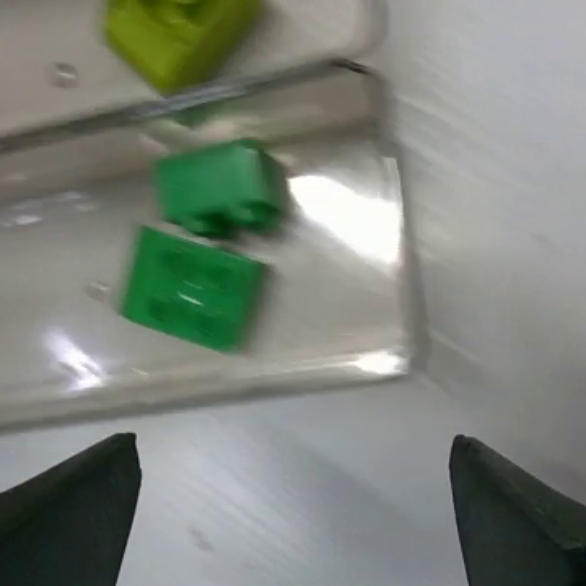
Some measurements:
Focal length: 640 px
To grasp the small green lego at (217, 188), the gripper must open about 4.3cm.
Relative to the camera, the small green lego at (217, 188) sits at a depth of 19.1cm.
